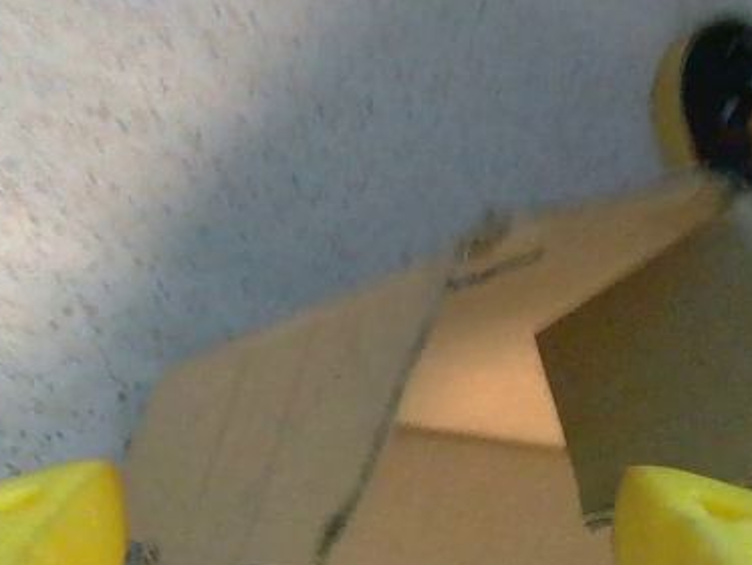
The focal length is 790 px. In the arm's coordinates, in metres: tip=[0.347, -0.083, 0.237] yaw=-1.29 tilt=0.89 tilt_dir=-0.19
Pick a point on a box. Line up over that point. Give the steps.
Box: pixel (686, 325)
Where the gripper would land: (69, 470)
Offset right in the picture ≈ 0.071 m
Offset up in the picture ≈ 0.029 m
Picture right, in the arm's axes = (cos(yaw), sin(yaw)) = (cos(-1.29), sin(-1.29)) = (0.277, -0.961)
Picture up, in the arm's axes = (-sin(yaw), cos(yaw)) = (0.961, 0.277)
Move = offset right × picture right + offset up × picture up = 0.071 × (0.277, -0.961) + 0.029 × (0.961, 0.277) = (0.048, -0.060) m
Goal = tip + move = (0.347, -0.083) + (0.048, -0.060) = (0.395, -0.143) m
Length of the move = √(0.048² + (-0.060)²) = 0.077 m
Lined up before the move (within 0.02 m)? 0.077 ≥ 0.02, so no
